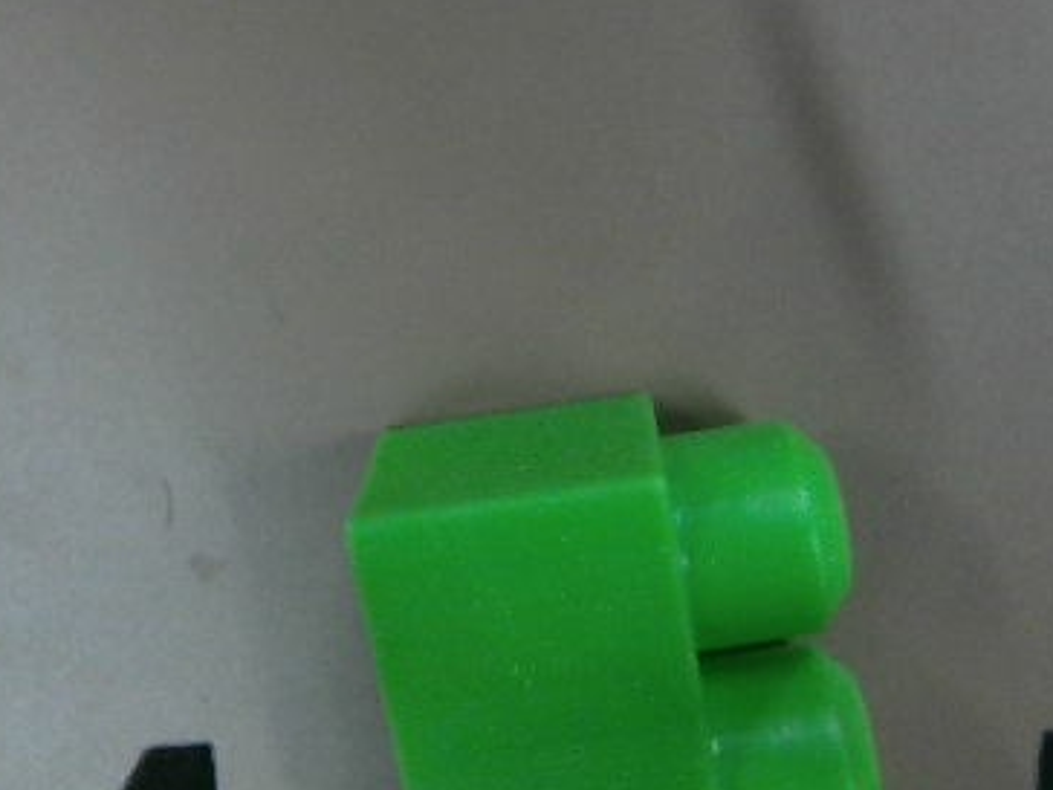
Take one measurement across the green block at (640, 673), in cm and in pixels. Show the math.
Real size: about 5.5 cm
Edges: (388, 709), (809, 650)
Size in pixels = sqrt((809 - 388)^2 + (709 - 650)^2) = 425 px
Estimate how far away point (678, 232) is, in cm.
17.6
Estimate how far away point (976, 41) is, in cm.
16.8
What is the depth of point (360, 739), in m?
0.196
